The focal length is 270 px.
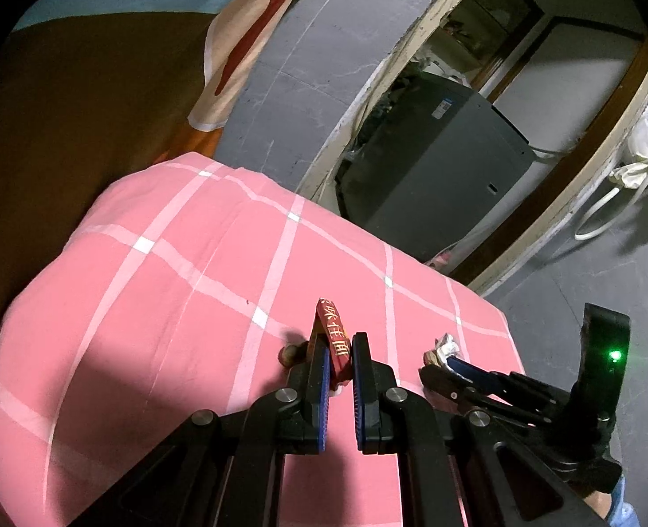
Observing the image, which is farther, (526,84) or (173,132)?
(526,84)

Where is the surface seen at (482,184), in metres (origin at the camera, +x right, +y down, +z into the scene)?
(0.668, -0.341, 0.983)

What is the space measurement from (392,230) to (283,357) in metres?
1.076

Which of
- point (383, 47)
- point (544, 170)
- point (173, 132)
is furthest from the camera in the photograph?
point (544, 170)

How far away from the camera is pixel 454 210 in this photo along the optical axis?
107.3 centimetres

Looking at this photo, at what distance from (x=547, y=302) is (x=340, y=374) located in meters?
0.974

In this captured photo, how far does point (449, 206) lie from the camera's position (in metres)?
1.056

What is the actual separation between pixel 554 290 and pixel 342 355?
3.219ft

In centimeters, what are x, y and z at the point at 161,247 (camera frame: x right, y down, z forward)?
(-8.2, -0.8, 11.9)

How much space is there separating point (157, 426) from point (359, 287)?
17.5cm

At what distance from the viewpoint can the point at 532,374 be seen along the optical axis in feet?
2.135

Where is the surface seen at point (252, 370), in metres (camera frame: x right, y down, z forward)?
(-0.035, 0.051, 0.120)

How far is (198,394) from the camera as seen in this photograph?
9.5 centimetres

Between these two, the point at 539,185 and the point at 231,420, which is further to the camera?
the point at 539,185

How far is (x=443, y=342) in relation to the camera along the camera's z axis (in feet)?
0.739

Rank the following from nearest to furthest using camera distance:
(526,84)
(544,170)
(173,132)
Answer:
1. (173,132)
2. (544,170)
3. (526,84)

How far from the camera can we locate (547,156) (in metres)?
0.833

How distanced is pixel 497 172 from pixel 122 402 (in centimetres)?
126.7

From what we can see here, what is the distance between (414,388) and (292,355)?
105 millimetres

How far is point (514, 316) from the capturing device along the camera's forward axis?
0.813 meters

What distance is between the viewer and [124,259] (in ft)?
0.344

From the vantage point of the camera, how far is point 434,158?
2.947ft

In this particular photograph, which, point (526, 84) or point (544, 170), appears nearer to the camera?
point (544, 170)
